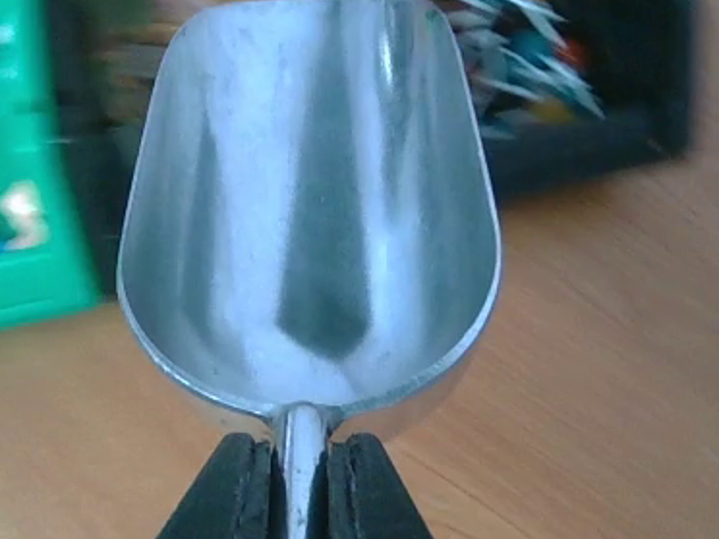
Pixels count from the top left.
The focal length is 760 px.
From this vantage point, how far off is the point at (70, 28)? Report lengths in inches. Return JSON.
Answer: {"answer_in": 10.6}
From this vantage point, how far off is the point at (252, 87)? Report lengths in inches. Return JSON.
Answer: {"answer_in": 5.1}
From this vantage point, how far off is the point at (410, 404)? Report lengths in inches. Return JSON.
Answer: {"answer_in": 4.1}
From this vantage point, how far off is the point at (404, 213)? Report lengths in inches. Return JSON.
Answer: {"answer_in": 4.8}
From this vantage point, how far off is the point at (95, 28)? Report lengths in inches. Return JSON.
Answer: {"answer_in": 13.4}
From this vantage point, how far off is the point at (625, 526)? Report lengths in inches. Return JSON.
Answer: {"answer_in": 11.2}
